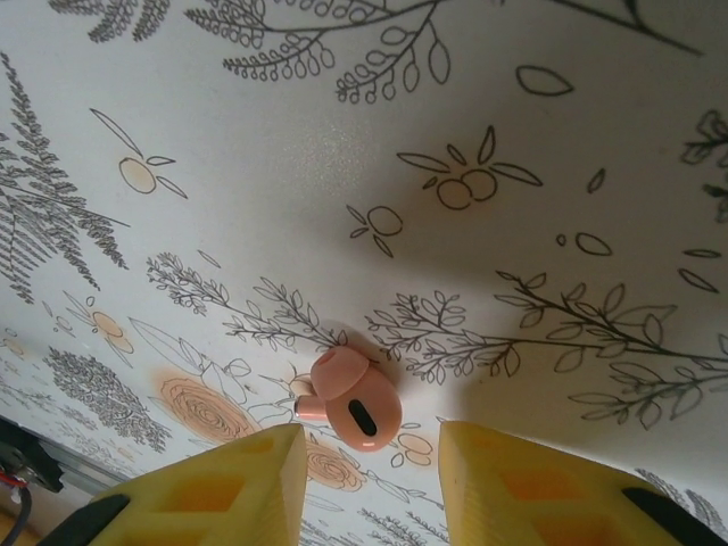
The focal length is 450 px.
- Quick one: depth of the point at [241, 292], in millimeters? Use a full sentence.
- Relative to the camera, the point at [241, 292] sits at a depth of 99 mm.
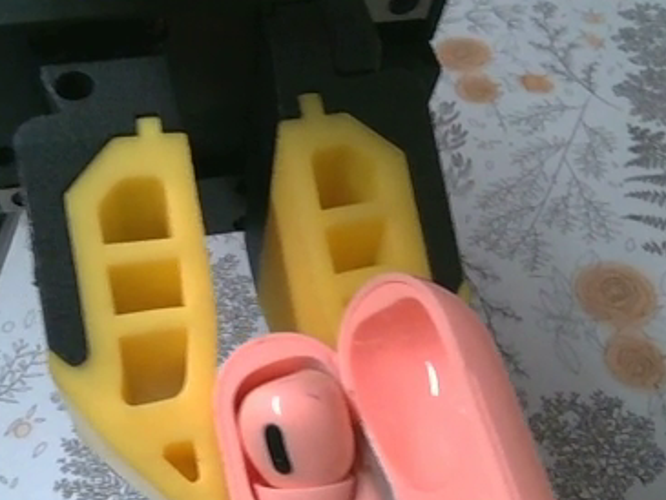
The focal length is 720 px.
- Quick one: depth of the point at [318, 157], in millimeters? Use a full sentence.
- Relative to the camera, the point at [318, 157] sits at a depth of 117 mm.
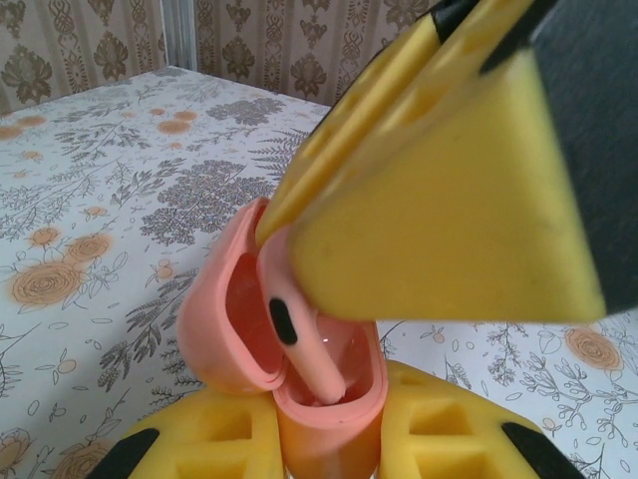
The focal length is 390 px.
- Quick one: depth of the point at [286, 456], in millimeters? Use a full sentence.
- Relative to the camera, the point at [286, 456] sits at a depth of 70 mm.
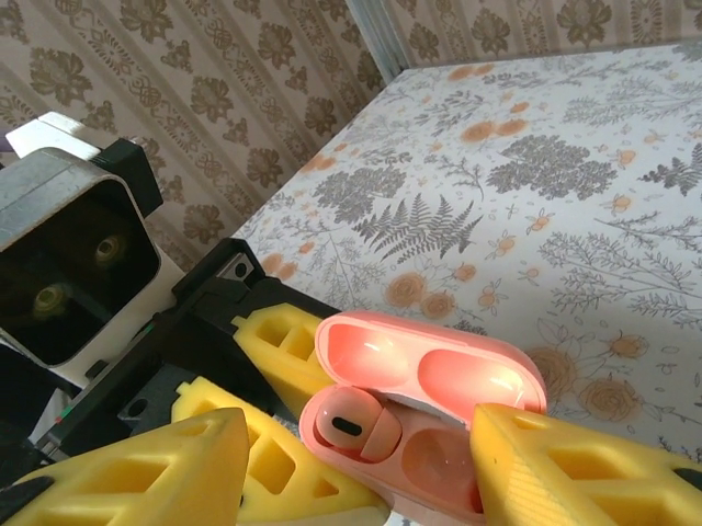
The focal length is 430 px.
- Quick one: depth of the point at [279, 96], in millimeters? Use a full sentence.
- Relative to the camera, the point at [279, 96] sits at a depth of 724 mm.
